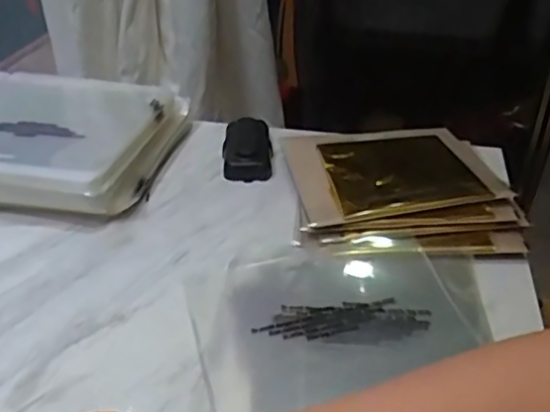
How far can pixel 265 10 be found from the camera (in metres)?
0.914

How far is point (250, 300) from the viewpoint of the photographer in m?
0.469

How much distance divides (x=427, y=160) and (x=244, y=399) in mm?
320

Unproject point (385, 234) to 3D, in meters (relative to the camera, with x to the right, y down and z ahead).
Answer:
(0.096, 0.024, 0.512)

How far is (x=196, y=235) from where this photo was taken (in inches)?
21.36

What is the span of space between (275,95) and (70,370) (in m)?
0.632

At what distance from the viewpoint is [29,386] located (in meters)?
0.408

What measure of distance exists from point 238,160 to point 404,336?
0.891 feet

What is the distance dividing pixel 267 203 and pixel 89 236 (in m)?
0.166

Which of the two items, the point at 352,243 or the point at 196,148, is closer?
the point at 352,243

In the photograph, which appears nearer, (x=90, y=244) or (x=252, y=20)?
(x=90, y=244)

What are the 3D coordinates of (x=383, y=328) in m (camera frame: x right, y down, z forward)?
(0.082, 0.092, 0.447)

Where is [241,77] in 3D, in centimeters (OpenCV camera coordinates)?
(-5.3, -20.4, 94.9)

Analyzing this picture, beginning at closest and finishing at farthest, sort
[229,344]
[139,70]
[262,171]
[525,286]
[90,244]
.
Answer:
[229,344] < [525,286] < [90,244] < [262,171] < [139,70]

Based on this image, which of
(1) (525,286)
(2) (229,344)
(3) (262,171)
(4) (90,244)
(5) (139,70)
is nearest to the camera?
(2) (229,344)

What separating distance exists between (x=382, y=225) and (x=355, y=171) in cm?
8.5

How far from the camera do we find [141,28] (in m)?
0.872

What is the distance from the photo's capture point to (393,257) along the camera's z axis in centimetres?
50.5

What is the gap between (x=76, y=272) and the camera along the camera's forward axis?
0.502m

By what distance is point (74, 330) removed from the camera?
0.451 metres

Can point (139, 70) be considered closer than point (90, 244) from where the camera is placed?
No

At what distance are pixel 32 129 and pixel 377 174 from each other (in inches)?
13.61

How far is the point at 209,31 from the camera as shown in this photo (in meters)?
0.856
